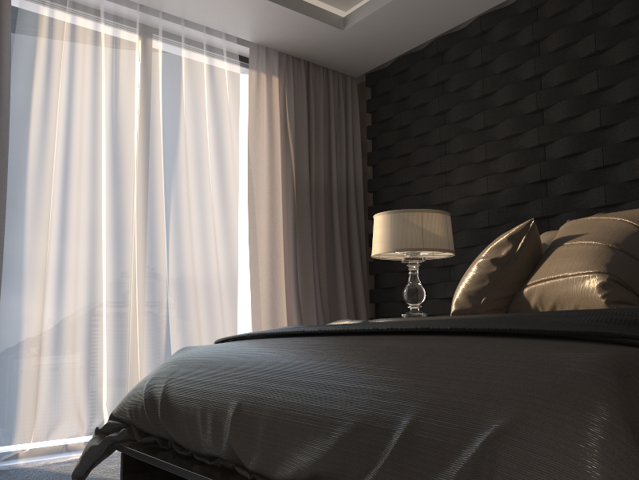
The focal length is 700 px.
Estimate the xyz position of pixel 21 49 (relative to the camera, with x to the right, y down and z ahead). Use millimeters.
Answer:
(-1507, -969, 3702)

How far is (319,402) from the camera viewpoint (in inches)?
56.8

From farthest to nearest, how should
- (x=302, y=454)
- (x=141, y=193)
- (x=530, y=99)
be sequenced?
(x=141, y=193) > (x=530, y=99) > (x=302, y=454)

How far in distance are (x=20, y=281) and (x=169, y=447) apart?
1.81 metres

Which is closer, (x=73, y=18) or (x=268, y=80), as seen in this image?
(x=73, y=18)

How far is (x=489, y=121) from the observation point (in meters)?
4.06

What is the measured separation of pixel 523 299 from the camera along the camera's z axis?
2433 millimetres

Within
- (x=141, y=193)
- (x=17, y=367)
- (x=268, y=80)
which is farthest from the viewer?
(x=268, y=80)

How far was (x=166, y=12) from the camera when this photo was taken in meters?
4.24

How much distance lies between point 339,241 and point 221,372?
2999 millimetres

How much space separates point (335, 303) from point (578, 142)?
2031 mm

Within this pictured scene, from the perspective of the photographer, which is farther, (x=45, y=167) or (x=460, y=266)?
(x=460, y=266)

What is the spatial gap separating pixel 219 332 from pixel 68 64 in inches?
68.1

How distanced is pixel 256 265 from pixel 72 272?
1167 mm

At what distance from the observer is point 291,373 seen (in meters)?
1.61

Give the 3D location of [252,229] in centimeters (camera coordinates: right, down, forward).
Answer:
(-42, -7, 452)

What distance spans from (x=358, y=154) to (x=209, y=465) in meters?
3.56

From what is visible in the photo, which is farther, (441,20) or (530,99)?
(441,20)

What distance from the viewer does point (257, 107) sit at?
4.63 m

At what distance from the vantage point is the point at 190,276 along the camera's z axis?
165 inches

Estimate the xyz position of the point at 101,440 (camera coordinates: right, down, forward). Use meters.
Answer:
(-0.71, 0.66, 2.39)

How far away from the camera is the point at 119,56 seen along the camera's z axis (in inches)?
159

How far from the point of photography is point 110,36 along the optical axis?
4084mm
